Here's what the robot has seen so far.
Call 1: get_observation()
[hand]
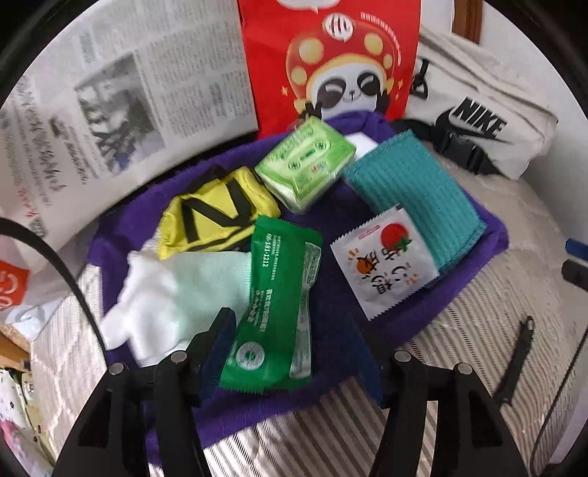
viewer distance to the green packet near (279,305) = 5.6 inches
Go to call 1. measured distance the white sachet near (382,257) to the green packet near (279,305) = 3.1 inches
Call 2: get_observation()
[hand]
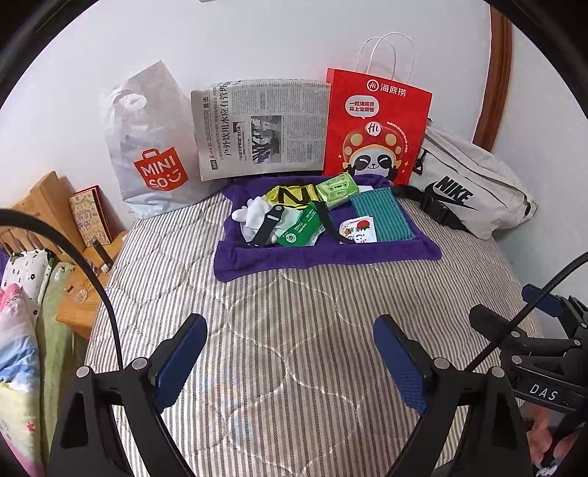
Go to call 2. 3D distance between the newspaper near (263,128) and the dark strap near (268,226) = 8.2 inches
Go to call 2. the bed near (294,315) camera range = 11.8 inches
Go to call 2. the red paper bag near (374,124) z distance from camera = 15.7 inches
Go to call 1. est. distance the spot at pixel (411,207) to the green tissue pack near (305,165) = 3.5 inches
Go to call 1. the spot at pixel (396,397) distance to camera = 2.3 inches
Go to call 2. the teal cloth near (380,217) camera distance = 15.0 inches
